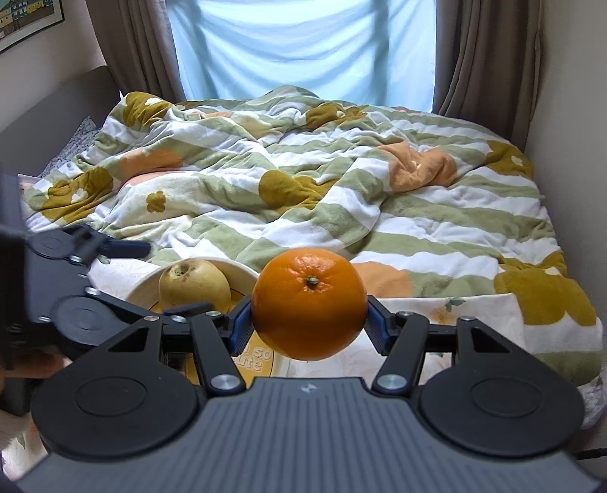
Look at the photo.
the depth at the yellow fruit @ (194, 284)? Somewhere near 0.227 meters.
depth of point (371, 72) Point (371, 72) sits about 1.125 meters away.
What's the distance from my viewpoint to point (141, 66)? It's about 1.079 meters away.
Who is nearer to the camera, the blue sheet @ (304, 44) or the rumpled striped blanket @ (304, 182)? The rumpled striped blanket, it seems.
